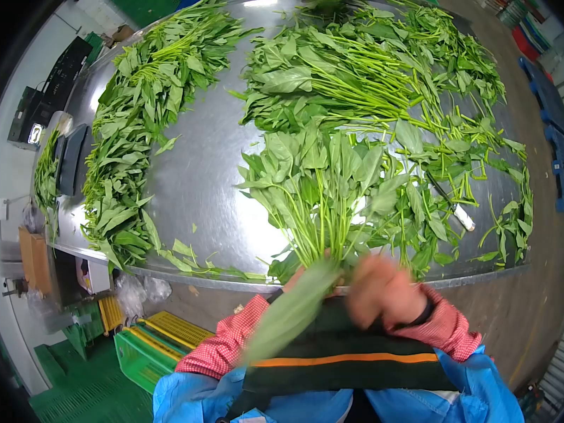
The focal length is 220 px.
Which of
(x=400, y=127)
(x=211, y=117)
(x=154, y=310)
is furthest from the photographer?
(x=154, y=310)

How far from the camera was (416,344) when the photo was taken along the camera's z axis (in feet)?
0.656

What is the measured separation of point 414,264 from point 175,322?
154.7 cm

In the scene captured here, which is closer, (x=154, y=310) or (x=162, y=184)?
(x=162, y=184)

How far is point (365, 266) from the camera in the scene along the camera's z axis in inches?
8.21

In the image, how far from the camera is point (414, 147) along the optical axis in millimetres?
419

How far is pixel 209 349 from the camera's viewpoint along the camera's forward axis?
0.917 feet

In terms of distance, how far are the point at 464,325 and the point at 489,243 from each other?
14.37 inches

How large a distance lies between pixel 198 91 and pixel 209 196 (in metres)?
0.335

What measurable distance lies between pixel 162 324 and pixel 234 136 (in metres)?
1.384

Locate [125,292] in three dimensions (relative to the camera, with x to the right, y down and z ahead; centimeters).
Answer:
(-145.3, 70.9, 148.6)

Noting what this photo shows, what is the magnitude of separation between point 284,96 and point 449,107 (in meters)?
0.476

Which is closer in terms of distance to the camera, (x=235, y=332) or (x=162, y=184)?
(x=235, y=332)

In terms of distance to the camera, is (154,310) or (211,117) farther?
(154,310)

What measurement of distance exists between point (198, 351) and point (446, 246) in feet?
1.910

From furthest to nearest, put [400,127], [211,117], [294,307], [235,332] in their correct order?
[211,117]
[400,127]
[235,332]
[294,307]

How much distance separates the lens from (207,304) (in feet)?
4.469

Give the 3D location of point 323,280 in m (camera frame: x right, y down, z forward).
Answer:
(0.043, 0.071, 0.212)

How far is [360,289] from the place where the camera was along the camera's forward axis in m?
0.210

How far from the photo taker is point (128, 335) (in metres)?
0.902

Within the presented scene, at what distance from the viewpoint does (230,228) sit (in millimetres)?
502

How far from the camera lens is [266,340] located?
0.207 meters

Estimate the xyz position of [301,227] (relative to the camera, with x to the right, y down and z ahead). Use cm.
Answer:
(3.5, 2.9, 39.8)
